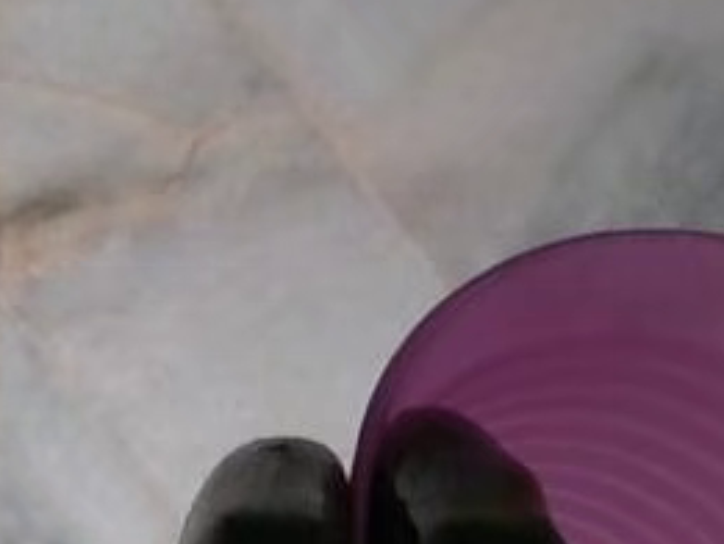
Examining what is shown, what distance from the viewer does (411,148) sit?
2.380 feet

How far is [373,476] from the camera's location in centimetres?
9.3

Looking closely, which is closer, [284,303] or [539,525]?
[539,525]

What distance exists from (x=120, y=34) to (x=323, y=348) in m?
0.264

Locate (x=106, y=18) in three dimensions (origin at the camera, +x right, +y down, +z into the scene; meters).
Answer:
(-0.178, -0.175, 0.795)

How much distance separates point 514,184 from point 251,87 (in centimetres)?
18.7

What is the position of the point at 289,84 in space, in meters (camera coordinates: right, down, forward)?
(-0.048, -0.120, 0.752)

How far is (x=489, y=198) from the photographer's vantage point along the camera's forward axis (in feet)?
2.330

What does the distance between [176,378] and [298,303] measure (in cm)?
9.8

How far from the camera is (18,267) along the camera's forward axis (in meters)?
0.787

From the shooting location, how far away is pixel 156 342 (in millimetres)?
754

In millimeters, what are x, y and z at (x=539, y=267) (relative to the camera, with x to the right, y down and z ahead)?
(20, 0, 131)

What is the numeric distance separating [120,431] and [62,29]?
11.29 inches

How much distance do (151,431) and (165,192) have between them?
162mm

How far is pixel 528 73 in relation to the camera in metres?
0.715

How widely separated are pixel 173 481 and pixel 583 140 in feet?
1.116

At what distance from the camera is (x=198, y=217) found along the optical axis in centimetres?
75.7

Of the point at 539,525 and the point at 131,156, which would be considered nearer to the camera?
the point at 539,525

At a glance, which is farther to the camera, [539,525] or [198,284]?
[198,284]

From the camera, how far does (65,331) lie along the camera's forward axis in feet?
2.533

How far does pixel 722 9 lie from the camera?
0.694m
